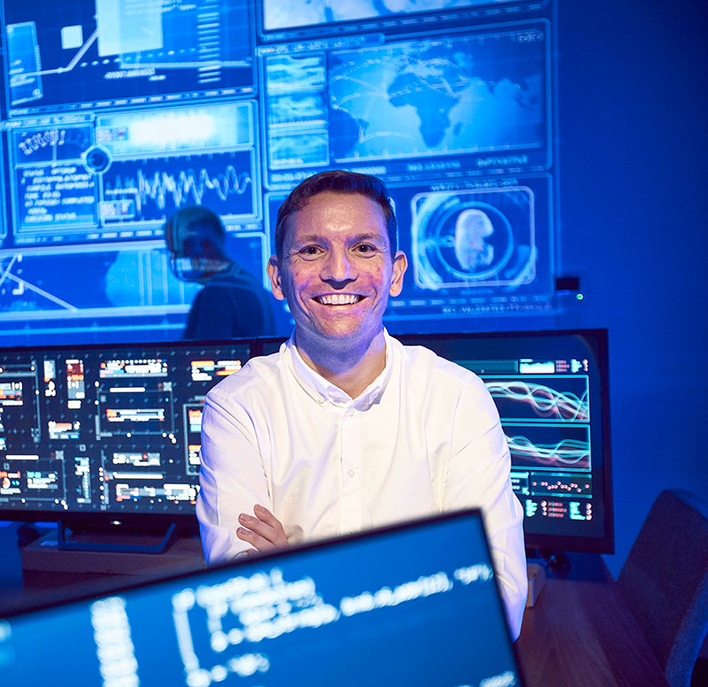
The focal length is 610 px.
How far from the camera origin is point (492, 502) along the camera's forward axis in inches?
42.9

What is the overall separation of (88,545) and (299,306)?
2.72 ft

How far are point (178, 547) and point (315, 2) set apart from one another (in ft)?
6.73

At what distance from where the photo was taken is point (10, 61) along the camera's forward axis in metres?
2.69

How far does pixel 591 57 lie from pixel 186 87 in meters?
1.58

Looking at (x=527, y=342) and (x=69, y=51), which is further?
(x=69, y=51)

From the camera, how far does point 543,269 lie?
230 cm

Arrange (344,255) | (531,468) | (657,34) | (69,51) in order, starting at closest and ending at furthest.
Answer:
(344,255) → (531,468) → (657,34) → (69,51)

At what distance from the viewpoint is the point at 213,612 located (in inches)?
15.0

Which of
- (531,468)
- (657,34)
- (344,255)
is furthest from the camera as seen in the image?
(657,34)

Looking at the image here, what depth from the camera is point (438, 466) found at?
3.88ft

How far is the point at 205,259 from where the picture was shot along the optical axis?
8.40ft

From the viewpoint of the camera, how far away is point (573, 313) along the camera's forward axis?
7.52ft

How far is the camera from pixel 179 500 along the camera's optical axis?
1433 mm

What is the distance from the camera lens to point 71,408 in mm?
1461

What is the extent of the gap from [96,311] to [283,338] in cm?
162

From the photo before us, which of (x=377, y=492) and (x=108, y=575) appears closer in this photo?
(x=377, y=492)

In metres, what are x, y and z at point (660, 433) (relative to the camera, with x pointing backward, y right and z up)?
(-2.26, 1.13, -0.33)

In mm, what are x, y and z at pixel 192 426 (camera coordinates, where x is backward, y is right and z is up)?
(-1422, -375, -192)

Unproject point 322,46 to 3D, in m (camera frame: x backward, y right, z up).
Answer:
(-2.39, -0.12, 1.16)

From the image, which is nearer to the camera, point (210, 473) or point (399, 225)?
point (210, 473)

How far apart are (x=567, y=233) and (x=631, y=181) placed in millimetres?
284

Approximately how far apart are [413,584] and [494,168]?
2120mm
